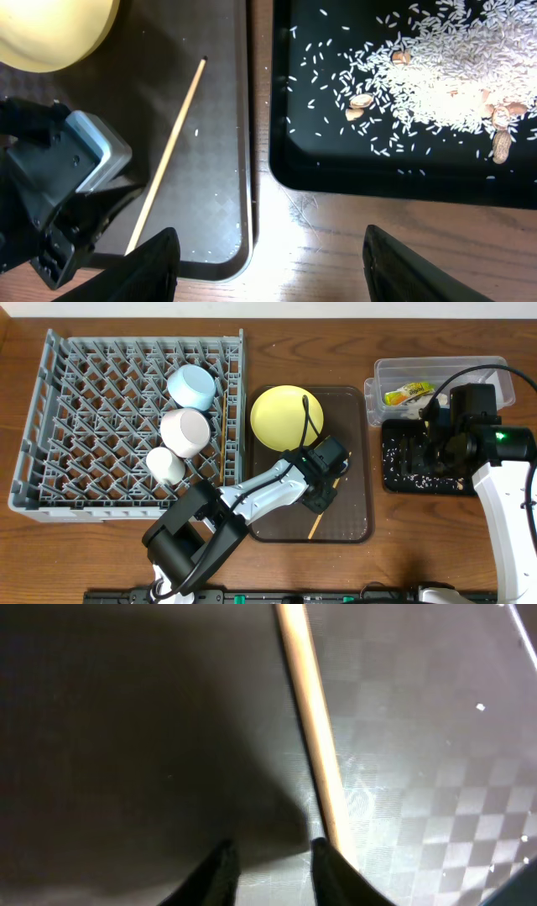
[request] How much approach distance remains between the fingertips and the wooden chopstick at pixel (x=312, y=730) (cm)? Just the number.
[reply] 1.2
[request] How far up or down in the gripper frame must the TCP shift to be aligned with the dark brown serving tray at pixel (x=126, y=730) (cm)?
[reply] 4.4 up
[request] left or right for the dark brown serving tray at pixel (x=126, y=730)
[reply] left
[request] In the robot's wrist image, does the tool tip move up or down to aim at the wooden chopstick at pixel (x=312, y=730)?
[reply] up
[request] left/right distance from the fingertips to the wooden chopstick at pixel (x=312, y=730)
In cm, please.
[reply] 1.4 right
